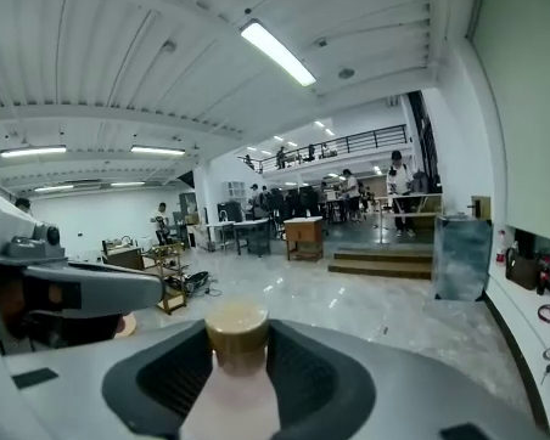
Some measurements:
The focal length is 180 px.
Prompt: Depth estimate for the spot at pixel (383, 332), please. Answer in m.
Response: 1.23 meters

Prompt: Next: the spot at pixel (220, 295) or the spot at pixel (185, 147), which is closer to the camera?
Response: the spot at pixel (220, 295)

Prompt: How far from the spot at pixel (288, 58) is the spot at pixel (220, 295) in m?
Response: 2.73 meters

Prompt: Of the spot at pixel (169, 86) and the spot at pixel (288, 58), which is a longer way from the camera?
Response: the spot at pixel (169, 86)

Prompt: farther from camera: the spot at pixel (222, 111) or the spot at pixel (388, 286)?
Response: the spot at pixel (222, 111)

